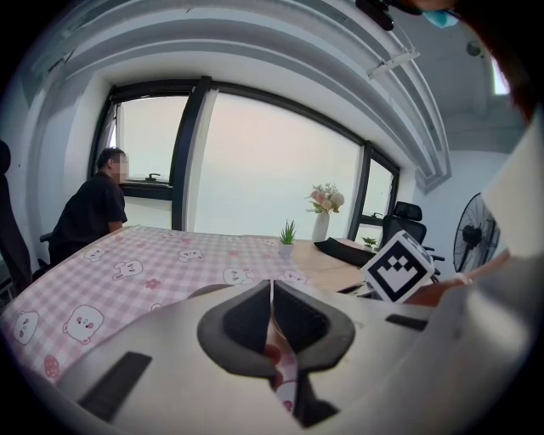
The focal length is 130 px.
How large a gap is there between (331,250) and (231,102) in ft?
4.08

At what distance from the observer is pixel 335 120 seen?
0.98m

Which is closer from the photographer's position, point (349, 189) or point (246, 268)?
point (246, 268)

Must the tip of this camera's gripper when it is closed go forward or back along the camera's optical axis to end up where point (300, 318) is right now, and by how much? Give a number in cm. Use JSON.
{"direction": "back", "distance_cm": 4.4}

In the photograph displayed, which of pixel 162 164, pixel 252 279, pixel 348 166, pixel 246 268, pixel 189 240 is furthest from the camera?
pixel 348 166

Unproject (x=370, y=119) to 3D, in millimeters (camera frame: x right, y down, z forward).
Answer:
(846, -847, 779)

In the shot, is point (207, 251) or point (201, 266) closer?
point (201, 266)

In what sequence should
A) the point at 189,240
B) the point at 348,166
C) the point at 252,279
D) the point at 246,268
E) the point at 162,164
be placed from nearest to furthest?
the point at 252,279 < the point at 246,268 < the point at 189,240 < the point at 162,164 < the point at 348,166

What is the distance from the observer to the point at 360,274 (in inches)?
15.90

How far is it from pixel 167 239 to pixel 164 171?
0.65 meters

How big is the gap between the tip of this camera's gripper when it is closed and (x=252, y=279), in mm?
247

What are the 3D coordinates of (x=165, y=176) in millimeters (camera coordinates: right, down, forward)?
(-778, -302, 756)

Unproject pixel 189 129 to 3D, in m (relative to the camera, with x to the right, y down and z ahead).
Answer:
(-0.548, -0.584, 0.665)

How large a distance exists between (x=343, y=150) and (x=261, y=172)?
0.92 meters

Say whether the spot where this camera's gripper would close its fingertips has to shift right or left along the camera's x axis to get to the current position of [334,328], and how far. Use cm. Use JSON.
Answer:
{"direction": "right", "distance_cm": 2.0}

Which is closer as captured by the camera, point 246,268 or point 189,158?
point 246,268

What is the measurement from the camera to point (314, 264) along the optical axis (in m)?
0.45

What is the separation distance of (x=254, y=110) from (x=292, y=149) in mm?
452

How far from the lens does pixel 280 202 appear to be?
107.6 centimetres

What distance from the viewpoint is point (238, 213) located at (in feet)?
3.27

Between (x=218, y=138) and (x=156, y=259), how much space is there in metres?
0.91

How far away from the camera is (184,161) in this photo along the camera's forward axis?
706 millimetres

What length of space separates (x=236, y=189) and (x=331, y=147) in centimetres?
100.0

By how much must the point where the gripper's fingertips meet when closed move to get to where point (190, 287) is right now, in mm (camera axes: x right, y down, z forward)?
(-191, 106, 131)

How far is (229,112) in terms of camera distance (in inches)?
31.59

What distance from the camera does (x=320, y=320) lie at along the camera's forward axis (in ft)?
0.17

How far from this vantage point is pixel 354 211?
1.29 m
